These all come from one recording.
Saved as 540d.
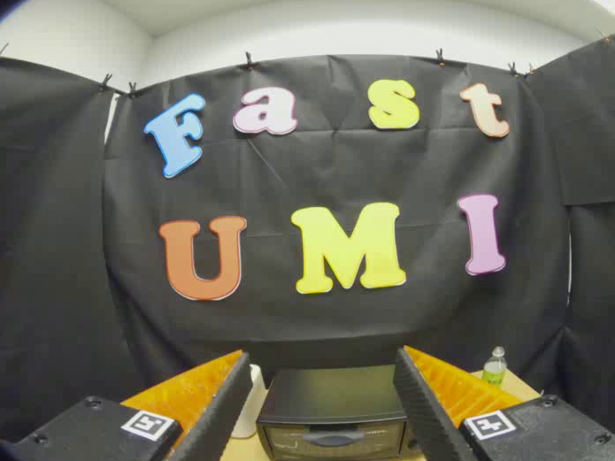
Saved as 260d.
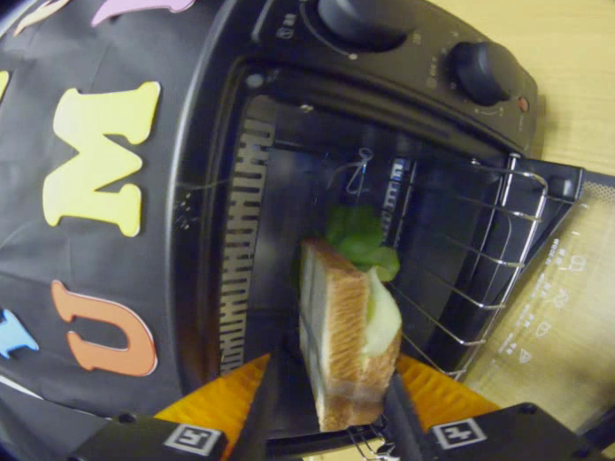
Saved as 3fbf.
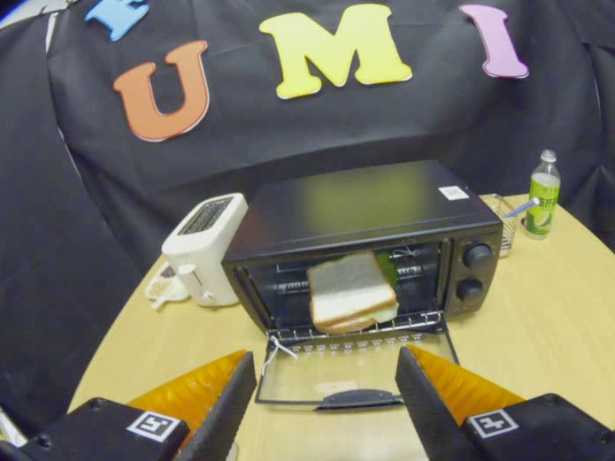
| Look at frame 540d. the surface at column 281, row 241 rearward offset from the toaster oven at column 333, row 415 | 532 mm |
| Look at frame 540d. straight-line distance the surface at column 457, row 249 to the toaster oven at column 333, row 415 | 750 mm |
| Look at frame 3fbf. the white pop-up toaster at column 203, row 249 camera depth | 441 mm |
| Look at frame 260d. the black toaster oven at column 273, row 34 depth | 71 mm |
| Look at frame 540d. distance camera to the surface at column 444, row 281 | 886 mm |
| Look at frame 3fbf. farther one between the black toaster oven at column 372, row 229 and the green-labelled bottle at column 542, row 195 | the green-labelled bottle |
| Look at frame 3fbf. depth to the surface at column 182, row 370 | 388 mm |
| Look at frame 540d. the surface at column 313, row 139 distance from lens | 1020 mm |
